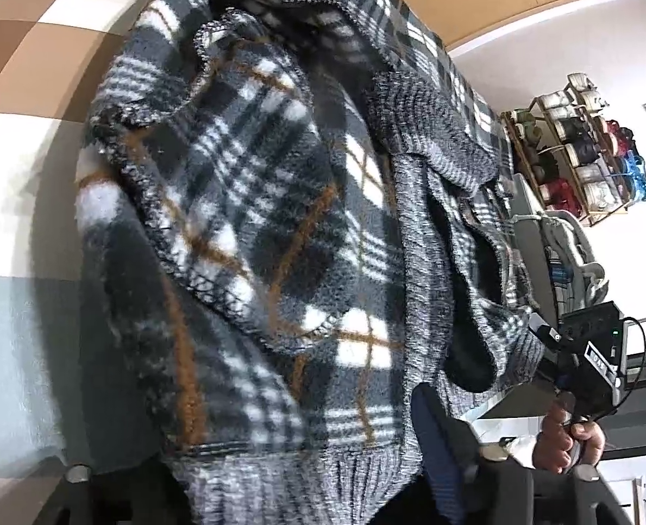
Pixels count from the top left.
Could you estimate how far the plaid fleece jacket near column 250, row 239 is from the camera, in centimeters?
roughly 10.9 centimeters
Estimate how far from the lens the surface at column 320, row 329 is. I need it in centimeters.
roughly 11.8 centimeters
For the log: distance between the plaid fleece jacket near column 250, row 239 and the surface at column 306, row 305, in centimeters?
roughly 2.9 centimeters
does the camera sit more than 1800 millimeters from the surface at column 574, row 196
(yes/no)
no
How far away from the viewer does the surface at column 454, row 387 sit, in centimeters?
roughly 19.7 centimeters
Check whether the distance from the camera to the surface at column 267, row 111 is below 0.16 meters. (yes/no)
yes
